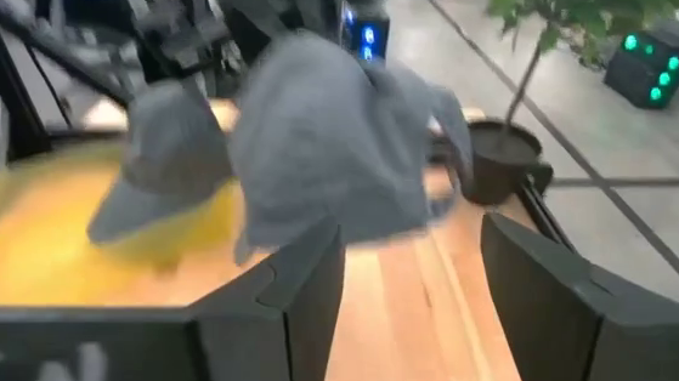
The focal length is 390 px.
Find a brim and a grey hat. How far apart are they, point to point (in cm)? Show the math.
Brim: at (135, 208), depth ≈ 43.6 cm
Grey hat: at (175, 171), depth ≈ 43.6 cm
Gap across the image ≈ 6.1 cm
Depth gap = 43.6 − 43.6 = 0.0 cm
Straight-line distance = √(gap across the image² + depth gap²) = √(6.1² + 0.0²) = 6.1 cm
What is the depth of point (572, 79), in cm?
336.3
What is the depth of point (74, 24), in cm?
204.9
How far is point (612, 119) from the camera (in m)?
2.806
